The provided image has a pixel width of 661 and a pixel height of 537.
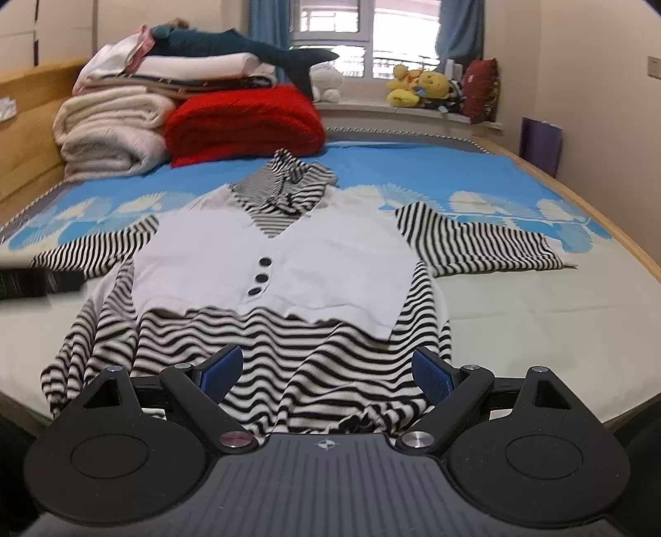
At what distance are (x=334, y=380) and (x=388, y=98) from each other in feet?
4.911

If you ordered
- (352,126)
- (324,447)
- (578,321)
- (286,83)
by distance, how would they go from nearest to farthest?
(324,447) → (578,321) → (286,83) → (352,126)

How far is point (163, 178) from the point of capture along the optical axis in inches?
35.23

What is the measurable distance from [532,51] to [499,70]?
278 mm

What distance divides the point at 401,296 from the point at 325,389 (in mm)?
181

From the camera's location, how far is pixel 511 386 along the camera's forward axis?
0.258 ft

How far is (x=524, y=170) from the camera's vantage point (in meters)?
1.001

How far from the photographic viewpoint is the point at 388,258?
0.510 meters

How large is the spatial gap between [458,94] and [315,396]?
5.649 ft

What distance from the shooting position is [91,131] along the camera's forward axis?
0.852 meters

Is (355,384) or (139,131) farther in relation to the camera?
(139,131)

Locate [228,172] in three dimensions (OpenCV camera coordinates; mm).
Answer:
(-313, -327, 897)

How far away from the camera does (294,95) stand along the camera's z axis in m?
0.997

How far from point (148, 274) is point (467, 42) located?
218.4 cm

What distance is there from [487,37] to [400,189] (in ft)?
4.675

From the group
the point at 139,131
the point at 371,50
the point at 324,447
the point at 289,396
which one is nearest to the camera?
the point at 324,447

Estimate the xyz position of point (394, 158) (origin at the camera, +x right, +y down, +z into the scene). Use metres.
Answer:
(0.232, -0.420, 1.019)

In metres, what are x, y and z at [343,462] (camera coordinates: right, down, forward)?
(0.003, 0.035, 0.051)

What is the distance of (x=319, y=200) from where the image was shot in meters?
0.668

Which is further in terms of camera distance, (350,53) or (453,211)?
(350,53)

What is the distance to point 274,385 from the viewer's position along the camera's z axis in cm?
30.1

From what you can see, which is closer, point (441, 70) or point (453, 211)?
point (453, 211)

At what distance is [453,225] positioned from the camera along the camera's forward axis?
59.3cm
